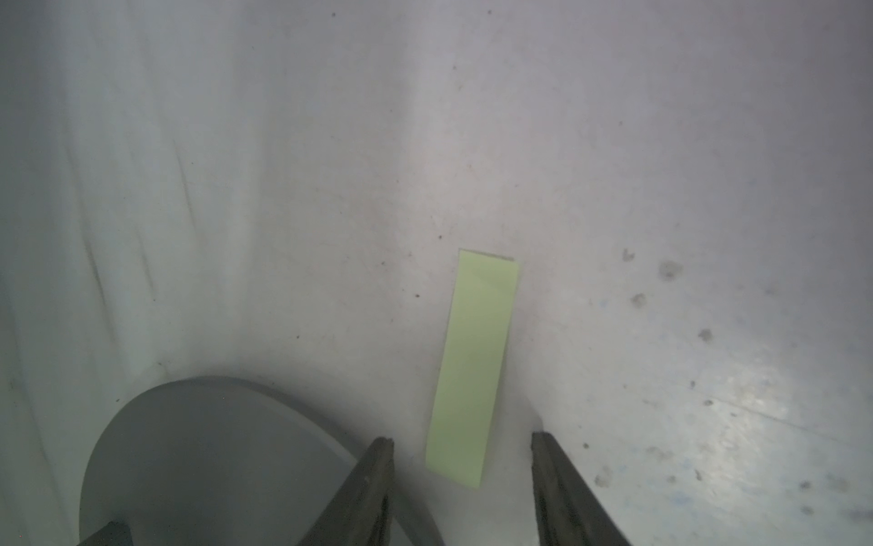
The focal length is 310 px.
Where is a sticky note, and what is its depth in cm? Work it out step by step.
Position in the image: (486, 281)
Edges: (451, 479), (490, 256)
Apparent span = √((490 - 451)² + (479 - 256)²) = 226 px
Real span ≈ 7.2 cm
Distance from the camera = focal length × real span / apparent span = 310 × 7.2 / 226 = 9.9 cm
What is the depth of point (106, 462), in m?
0.131
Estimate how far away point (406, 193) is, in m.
0.101
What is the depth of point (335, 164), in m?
0.107
